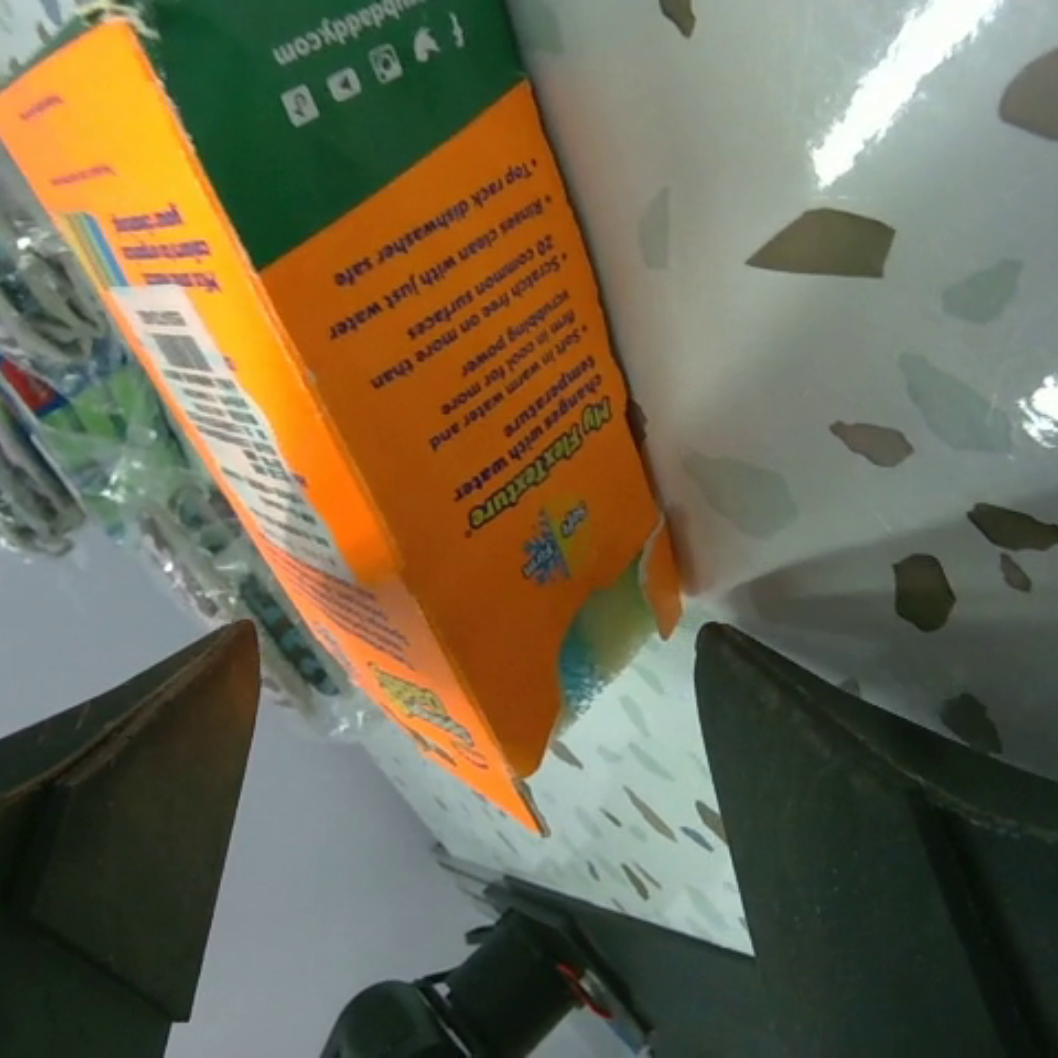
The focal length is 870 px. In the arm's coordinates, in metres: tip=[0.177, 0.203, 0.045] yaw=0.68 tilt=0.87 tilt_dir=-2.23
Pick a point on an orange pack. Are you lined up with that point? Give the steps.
Orange pack: pixel (307, 192)
Going straight down, the gripper lands at: (476, 646)
Offset right in the picture ≈ -0.028 m
Offset up in the picture ≈ 0.075 m
Picture right, in the arm's axes = (cos(yaw), sin(yaw)) = (cos(0.68), sin(0.68)) = (0.778, 0.629)
Picture up, in the arm's axes = (-sin(yaw), cos(yaw)) = (-0.629, 0.778)
Move = offset right · picture right + offset up · picture up = -0.028 · (0.778, 0.629) + 0.075 · (-0.629, 0.778) = (-0.069, 0.041) m
Goal = tip + move = (0.177, 0.203) + (-0.069, 0.041) = (0.108, 0.244) m
Length of the move = √((-0.069)² + 0.041²) = 0.080 m
Lined up (within 0.02 m)? 0.080 ≥ 0.02, so no
